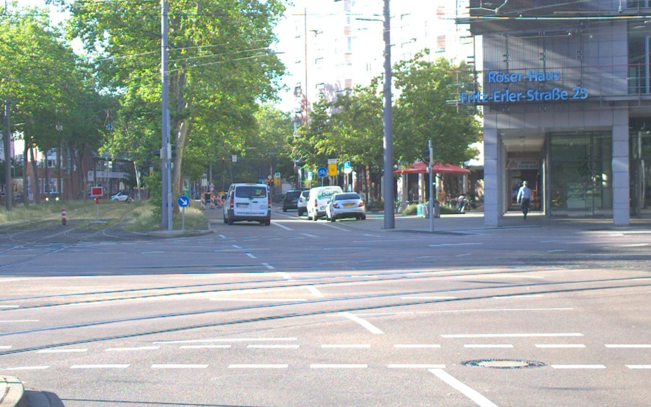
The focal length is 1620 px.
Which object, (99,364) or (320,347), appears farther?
(320,347)

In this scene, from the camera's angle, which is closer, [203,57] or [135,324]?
[135,324]

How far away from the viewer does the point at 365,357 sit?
49.6 feet

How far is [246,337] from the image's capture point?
56.7 ft

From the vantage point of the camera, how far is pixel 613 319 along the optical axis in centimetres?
1901

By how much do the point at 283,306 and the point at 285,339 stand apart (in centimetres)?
476

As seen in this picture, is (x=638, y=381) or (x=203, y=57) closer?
(x=638, y=381)

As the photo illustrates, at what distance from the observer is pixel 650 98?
61.7 m

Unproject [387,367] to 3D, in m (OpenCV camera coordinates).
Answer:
(0.55, 1.43, 14.25)

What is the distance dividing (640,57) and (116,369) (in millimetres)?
51001

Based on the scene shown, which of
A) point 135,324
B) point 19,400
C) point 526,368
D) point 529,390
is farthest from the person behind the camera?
point 135,324

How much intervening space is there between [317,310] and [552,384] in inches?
330

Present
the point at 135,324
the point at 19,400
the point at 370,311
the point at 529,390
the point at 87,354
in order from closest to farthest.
the point at 19,400, the point at 529,390, the point at 87,354, the point at 135,324, the point at 370,311

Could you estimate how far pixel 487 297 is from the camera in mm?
23462

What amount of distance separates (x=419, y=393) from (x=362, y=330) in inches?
210

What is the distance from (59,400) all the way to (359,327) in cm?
668

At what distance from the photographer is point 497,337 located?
55.8 feet

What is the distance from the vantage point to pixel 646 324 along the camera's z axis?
18.4 meters

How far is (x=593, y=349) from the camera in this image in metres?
15.7

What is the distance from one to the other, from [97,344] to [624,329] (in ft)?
19.0

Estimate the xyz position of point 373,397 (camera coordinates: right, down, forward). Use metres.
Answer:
(0.36, 1.46, 12.22)

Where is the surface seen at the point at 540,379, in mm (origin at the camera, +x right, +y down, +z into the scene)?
(1789, 1456, 13449)

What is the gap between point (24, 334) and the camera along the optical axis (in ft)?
59.9
